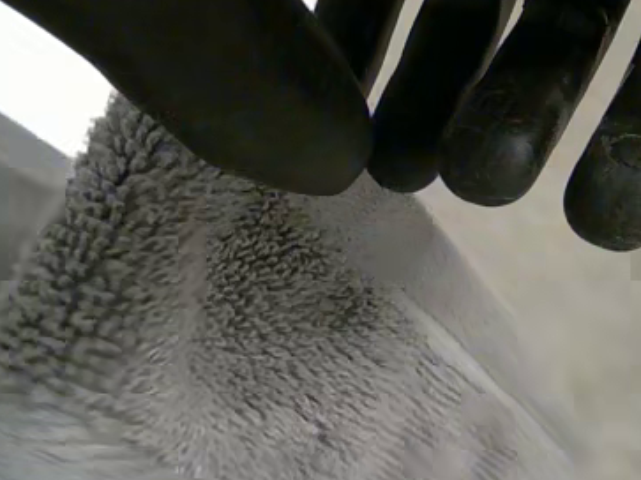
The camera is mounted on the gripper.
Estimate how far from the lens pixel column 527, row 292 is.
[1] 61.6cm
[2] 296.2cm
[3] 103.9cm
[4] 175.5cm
[1]
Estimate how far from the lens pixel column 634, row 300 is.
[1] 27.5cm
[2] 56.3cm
[2]
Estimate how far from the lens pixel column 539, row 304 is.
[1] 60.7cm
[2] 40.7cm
[1]
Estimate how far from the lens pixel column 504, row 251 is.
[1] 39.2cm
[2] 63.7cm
[2]
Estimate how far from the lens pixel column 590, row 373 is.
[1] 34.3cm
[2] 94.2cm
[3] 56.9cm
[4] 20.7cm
[3]
